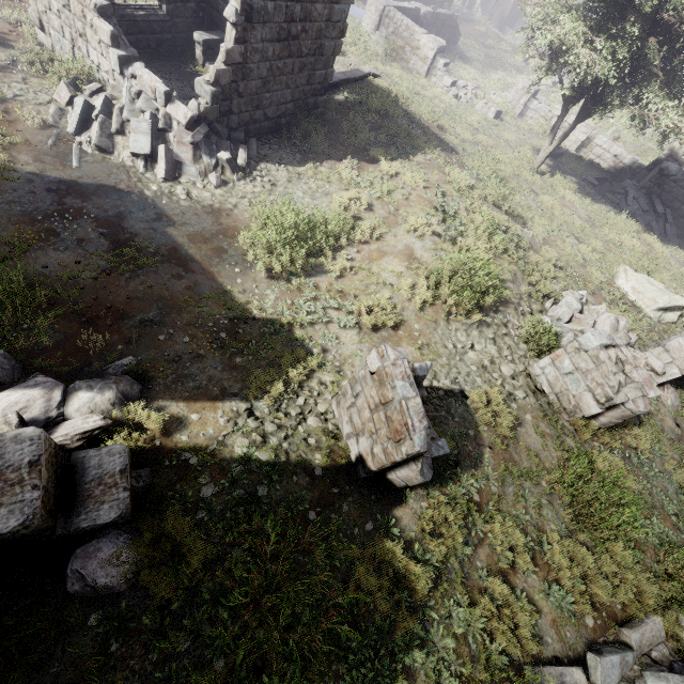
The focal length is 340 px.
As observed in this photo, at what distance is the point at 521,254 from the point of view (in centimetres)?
952

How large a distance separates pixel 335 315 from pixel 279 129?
8.09 m

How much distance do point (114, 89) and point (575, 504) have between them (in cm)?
1382

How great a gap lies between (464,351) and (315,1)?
32.9 feet

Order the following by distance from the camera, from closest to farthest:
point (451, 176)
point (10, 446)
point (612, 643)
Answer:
point (10, 446)
point (612, 643)
point (451, 176)

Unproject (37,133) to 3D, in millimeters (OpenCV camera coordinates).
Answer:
(-6911, -4749, 7773)

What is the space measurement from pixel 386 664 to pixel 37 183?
9.92m

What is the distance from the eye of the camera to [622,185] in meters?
18.6

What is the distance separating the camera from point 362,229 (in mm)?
8836

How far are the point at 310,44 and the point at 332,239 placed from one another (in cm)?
654

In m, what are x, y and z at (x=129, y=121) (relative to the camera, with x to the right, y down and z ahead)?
(-5.17, -5.38, 8.34)

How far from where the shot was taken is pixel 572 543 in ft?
16.7

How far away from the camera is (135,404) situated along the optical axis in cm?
471

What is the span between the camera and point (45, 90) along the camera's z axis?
28.9ft

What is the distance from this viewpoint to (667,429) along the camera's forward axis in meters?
7.72

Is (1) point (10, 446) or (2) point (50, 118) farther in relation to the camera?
(2) point (50, 118)

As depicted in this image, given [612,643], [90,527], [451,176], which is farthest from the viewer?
[451,176]

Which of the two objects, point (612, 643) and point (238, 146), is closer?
point (612, 643)

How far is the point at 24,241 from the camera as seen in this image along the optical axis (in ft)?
19.7

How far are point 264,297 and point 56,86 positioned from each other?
8415 mm

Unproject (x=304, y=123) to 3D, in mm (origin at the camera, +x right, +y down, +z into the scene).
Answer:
(-1239, -7140, 11172)

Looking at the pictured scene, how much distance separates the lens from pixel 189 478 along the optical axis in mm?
4398

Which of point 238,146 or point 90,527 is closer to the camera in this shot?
point 90,527
